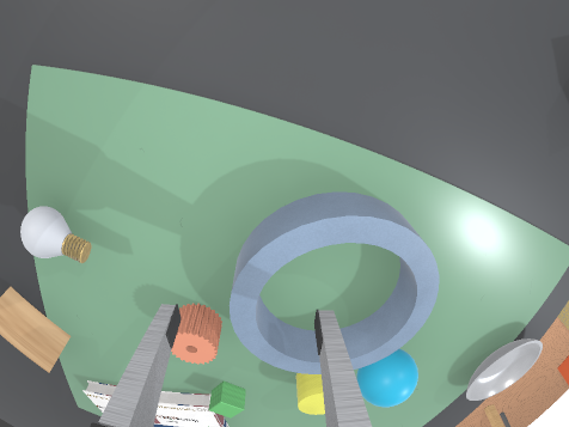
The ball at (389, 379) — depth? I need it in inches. 5.8 in
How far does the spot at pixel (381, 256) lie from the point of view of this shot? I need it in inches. 5.8 in
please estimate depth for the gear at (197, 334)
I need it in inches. 5.4 in
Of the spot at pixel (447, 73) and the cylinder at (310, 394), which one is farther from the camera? the cylinder at (310, 394)
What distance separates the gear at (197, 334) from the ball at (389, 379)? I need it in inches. 4.3 in
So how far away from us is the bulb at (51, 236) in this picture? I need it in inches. 4.5 in
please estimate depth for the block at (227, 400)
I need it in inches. 7.0 in
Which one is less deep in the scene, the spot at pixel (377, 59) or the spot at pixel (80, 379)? the spot at pixel (377, 59)
